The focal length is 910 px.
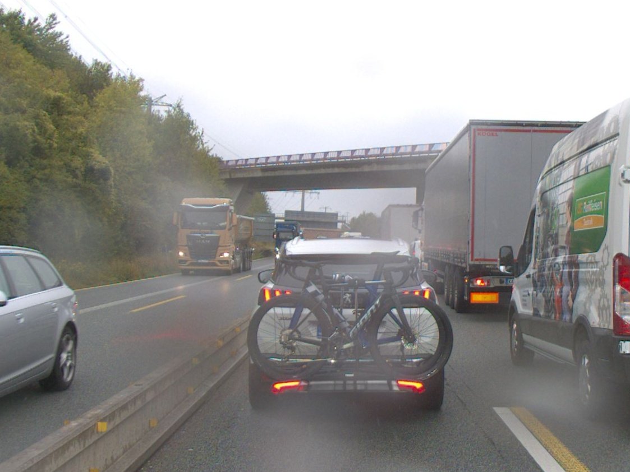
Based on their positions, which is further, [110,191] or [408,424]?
[110,191]

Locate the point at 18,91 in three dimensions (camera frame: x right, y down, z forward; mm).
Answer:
(-12737, -5962, 40372)

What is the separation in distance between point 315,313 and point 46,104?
37334 mm

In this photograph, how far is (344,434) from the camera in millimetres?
7023

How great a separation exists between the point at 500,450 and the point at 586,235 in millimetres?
2412

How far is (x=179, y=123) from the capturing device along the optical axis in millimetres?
69192

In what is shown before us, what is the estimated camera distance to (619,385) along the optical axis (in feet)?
23.2

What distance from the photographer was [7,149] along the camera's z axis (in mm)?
37086

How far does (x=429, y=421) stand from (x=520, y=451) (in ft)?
2.43

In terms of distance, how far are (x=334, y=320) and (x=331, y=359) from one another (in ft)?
1.42

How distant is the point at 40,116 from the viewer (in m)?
40.1

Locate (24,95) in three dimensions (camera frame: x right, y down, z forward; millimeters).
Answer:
(-12472, -5809, 40446)

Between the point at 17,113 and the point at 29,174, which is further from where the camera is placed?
the point at 17,113

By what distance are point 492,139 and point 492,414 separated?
35.4 ft

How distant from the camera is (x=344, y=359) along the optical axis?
712 centimetres

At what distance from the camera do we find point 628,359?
6.91 meters

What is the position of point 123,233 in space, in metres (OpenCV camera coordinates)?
(-9.88, -0.13, 48.00)

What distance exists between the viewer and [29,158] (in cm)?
3790

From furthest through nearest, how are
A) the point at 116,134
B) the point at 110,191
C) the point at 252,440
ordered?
the point at 116,134 > the point at 110,191 > the point at 252,440

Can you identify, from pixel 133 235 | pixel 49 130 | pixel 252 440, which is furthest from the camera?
pixel 133 235

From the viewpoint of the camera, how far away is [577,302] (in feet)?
27.9

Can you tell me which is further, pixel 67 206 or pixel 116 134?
pixel 116 134

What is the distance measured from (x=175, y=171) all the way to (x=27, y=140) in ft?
104
